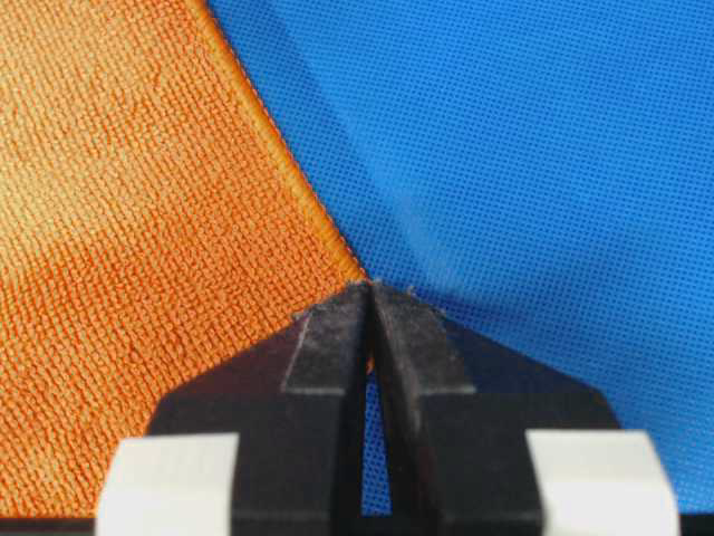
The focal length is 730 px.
**Question:** Range to the orange towel at column 135, row 201, in millimeters? Just the number.
**Answer:** 150

**Question:** Give the depth of the point at column 145, row 216 relative to the camera. In millimeters, please. Just the number.
**Answer:** 150

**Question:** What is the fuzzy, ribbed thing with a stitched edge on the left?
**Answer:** An orange cloth or towel

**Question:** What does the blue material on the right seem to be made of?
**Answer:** It seems to be made of a thin synthetic fabric with a fine dotted texture.

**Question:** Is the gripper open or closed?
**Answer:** The gripper looks closed, with its dark fingertips meeting.

